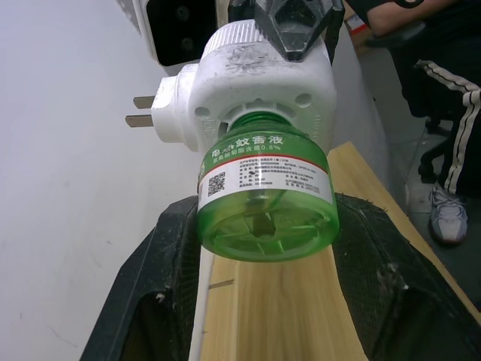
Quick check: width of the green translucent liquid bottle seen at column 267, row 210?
0.04 meters
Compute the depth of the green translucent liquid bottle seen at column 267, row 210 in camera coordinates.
0.07 meters
